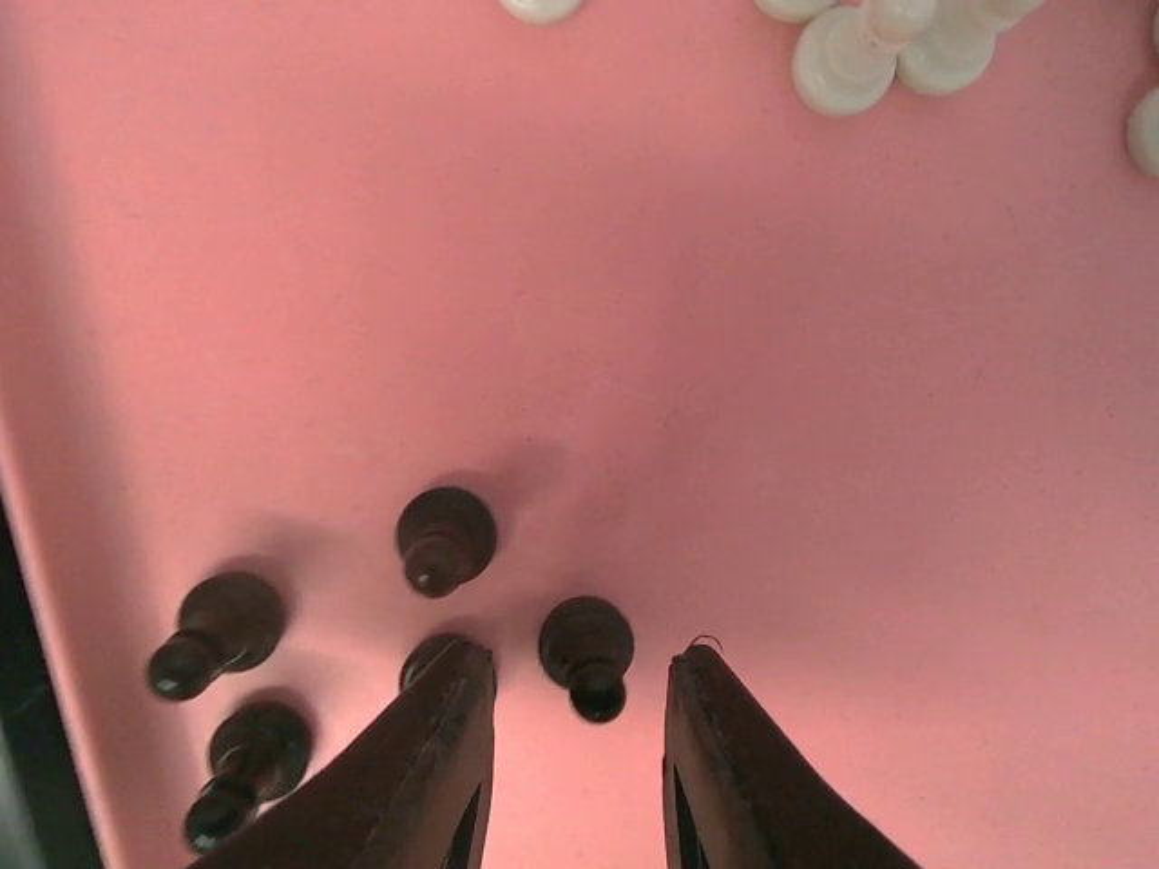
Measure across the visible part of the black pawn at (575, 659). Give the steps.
Physical size ≈ 1.4 cm
Edges: (540, 659), (631, 659)
Size in the image = 631 - 540 = 91 px
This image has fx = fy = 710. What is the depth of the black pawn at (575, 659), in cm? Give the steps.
Distance = focal length * physical size / size in the image = 710 * 1.4 / 91 = 10.9 cm
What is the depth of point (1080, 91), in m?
0.116
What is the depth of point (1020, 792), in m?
0.129
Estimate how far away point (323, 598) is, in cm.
11.4
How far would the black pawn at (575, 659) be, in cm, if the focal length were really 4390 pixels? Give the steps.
Distance = focal length * physical size / size in the image = 4390 * 1.4 / 91 = 67.5 cm
